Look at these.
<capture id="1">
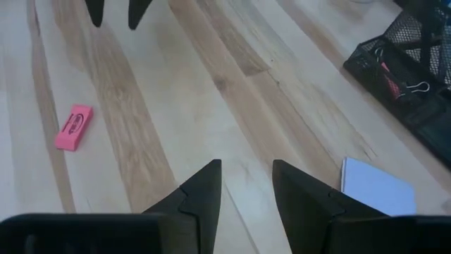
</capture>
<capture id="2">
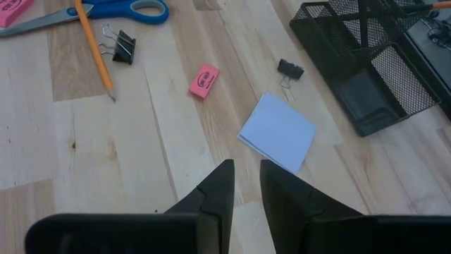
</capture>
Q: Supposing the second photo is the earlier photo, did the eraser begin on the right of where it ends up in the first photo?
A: yes
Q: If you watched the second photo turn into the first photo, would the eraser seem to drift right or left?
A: left
